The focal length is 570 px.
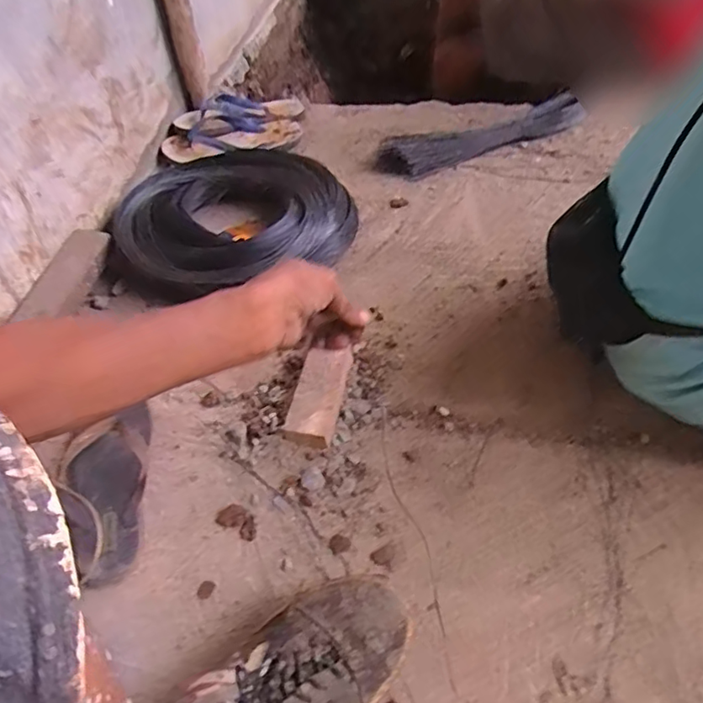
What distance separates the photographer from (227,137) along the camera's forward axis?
101.5 cm

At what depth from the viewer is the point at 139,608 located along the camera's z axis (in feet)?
1.88

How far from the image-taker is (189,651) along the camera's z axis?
1.809 ft

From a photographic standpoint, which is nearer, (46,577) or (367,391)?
(46,577)

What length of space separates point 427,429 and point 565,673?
0.28 metres

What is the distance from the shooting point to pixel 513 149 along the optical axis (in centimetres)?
100.8

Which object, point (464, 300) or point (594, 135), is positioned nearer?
point (464, 300)

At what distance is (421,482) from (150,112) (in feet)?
2.40

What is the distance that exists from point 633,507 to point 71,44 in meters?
0.88

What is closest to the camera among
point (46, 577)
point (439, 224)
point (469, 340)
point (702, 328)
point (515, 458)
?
point (46, 577)

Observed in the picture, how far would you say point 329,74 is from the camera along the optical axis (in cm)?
176.1

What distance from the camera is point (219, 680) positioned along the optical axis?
46.7 centimetres

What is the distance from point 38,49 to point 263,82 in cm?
83.1

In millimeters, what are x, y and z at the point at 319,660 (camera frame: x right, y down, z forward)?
(-26, 256, 473)

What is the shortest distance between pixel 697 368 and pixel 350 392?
380mm

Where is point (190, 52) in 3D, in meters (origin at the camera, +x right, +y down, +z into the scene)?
(-0.271, -0.503, 0.963)

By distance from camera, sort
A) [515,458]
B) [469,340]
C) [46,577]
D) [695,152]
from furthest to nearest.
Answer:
1. [469,340]
2. [515,458]
3. [695,152]
4. [46,577]

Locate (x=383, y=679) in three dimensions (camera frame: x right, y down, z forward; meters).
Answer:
(0.027, 0.274, 0.478)

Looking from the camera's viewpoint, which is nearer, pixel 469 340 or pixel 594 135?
pixel 469 340

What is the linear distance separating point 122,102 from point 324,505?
0.67 meters

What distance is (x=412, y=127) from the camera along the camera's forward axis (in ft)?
3.57

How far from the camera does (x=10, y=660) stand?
17.4 cm

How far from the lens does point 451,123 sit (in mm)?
1095
